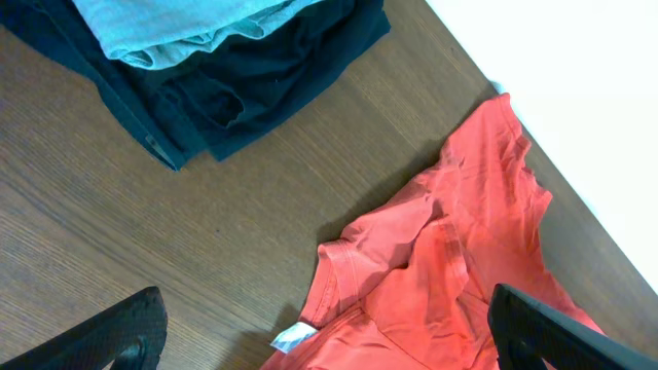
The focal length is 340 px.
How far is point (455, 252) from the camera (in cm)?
38.0
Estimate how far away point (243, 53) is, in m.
0.276
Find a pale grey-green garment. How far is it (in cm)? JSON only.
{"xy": [176, 25], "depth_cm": 22.6}
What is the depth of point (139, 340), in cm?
8.2
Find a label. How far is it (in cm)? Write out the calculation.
Pixel: (293, 337)
Opposite edges: (276, 348), (308, 325)
Span in pixels = sqrt((308 - 276)^2 + (348 - 325)^2) = 39 px
Physical span ≈ 3.7 cm
Depth = focal length * physical span / span in pixels = 340 * 3.7 / 39 = 32.3 cm
